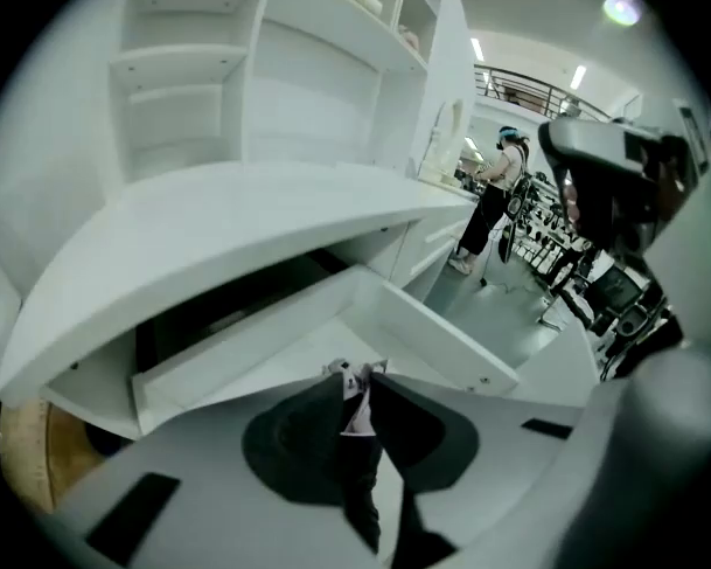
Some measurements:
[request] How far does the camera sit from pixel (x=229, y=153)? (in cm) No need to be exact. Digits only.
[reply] 32
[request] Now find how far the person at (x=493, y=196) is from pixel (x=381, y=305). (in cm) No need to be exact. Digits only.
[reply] 183
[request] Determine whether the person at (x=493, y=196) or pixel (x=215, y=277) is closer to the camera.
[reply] pixel (x=215, y=277)
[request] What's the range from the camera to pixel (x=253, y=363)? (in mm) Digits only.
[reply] 234
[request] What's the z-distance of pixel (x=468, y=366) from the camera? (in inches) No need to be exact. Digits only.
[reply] 9
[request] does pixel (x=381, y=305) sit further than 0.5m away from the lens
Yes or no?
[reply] no
